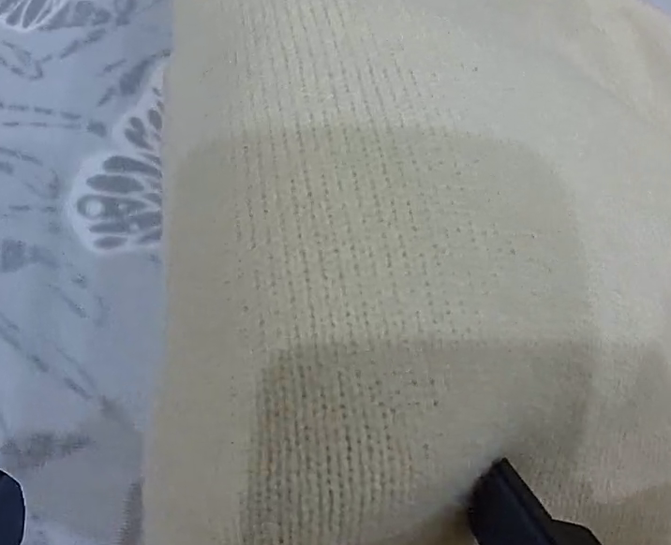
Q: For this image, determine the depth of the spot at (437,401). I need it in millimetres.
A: About 99 mm.
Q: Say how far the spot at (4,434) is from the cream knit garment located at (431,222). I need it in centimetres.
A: The distance is about 13.3 cm.
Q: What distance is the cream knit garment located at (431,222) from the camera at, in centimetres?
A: That's 11.2 cm.
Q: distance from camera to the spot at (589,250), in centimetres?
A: Depth: 12.3 cm.
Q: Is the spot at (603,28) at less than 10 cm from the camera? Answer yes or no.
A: no
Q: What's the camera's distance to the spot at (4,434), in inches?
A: Looks like 5.7 in.
